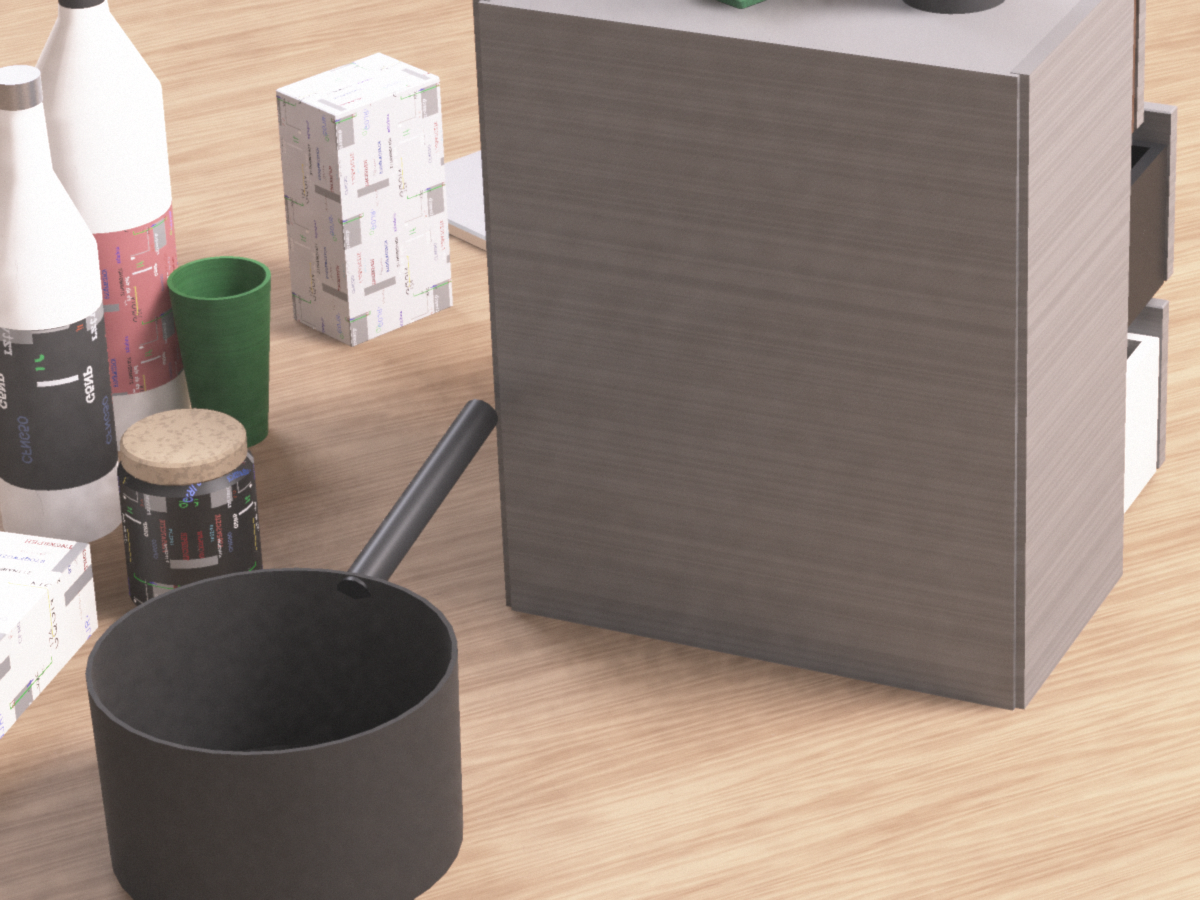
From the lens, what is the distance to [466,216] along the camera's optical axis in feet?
10.03

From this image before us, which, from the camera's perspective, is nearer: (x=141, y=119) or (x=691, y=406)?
(x=691, y=406)

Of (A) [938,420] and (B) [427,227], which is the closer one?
(A) [938,420]

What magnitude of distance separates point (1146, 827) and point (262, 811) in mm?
484

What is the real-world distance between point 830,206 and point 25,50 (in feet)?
4.01

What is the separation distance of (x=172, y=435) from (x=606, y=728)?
1.074 feet

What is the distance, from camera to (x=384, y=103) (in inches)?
112.08

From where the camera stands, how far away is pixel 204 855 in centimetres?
224.6

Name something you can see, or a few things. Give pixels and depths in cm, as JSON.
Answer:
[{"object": "jar", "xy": [186, 501], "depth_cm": 252.5}, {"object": "pot", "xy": [285, 694], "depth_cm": 241.7}]

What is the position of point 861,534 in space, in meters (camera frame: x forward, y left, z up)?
(2.433, -0.149, -0.048)

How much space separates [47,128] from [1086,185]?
0.69 metres

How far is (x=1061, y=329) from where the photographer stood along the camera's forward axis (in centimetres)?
238.7

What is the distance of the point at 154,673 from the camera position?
7.785 feet

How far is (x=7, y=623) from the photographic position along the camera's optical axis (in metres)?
2.46

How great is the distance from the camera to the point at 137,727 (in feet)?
7.78

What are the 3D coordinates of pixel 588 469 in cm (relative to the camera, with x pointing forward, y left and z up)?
(249.7, 0.7, -1.1)

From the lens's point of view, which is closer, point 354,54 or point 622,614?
point 622,614

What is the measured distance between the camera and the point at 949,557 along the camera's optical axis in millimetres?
2414
